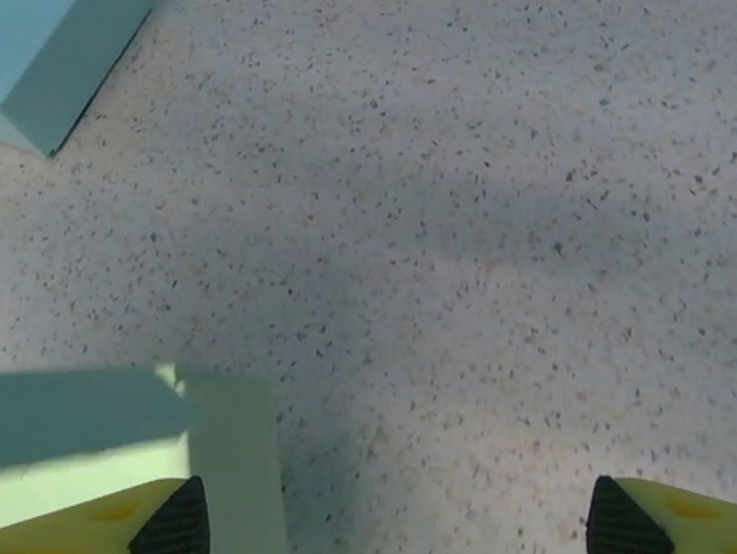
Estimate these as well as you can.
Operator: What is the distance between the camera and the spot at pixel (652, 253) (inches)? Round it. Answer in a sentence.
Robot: The spot at pixel (652, 253) is at a depth of 9 in.
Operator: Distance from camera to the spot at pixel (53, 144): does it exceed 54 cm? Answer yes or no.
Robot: No.
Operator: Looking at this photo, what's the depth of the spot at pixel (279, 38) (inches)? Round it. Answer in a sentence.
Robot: The spot at pixel (279, 38) appears at a camera distance of 13 in.
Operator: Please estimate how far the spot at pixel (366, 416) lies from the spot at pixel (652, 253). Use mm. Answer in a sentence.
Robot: The distance separating the spot at pixel (366, 416) and the spot at pixel (652, 253) is roughly 125 mm.
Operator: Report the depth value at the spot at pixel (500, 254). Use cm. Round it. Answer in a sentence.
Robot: In camera coordinates, the spot at pixel (500, 254) has a depth of 26 cm.
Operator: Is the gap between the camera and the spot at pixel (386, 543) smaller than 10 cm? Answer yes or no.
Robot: No.
